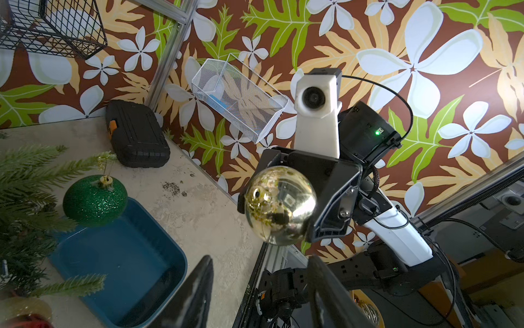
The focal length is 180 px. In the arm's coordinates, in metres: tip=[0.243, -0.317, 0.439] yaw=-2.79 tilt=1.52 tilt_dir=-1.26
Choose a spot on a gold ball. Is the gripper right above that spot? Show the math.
Gold ball: pixel (280, 205)
Going straight down, the gripper lands: below the picture
Error right in the picture: about 0.006 m
Error up in the picture: about 0.035 m
Picture right, in the arm's axes = (cos(yaw), sin(yaw)) = (cos(-2.79), sin(-2.79)) = (-0.939, -0.344)
Picture up, in the arm's axes = (-sin(yaw), cos(yaw)) = (0.344, -0.939)
Move = error right * picture right + error up * picture up = 0.006 * (-0.939, -0.344) + 0.035 * (0.344, -0.939) = (0.006, -0.035) m
Target = tip + move = (0.243, -0.317) + (0.006, -0.035) = (0.249, -0.352) m
Distance to move = sqrt(0.006^2 + (-0.035)^2) = 0.036 m
Lined up (within 0.02 m)? 0.036 >= 0.02, so no
